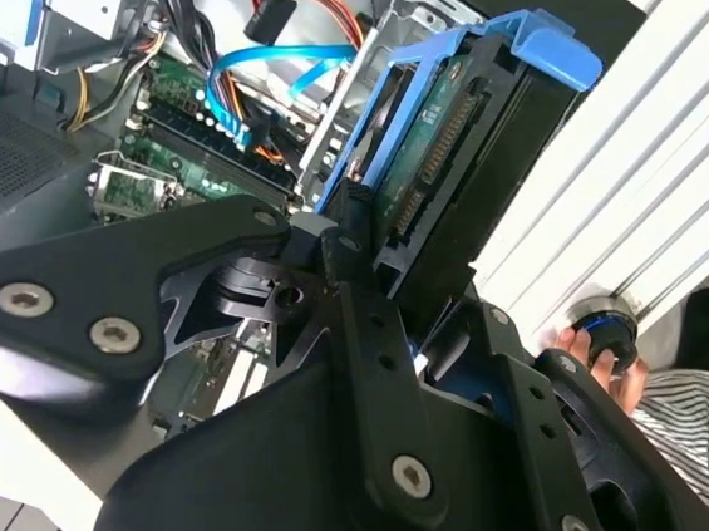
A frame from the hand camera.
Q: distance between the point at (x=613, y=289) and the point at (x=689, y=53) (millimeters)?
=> 221 millimetres.
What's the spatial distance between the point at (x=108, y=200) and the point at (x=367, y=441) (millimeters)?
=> 462 millimetres.
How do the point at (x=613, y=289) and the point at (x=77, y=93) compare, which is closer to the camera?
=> The point at (x=77, y=93).
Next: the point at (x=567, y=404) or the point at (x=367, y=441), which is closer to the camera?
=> The point at (x=367, y=441).
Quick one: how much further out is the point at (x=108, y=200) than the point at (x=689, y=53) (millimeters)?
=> 83 millimetres.
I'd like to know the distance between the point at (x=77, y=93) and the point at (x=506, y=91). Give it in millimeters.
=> 432 millimetres.
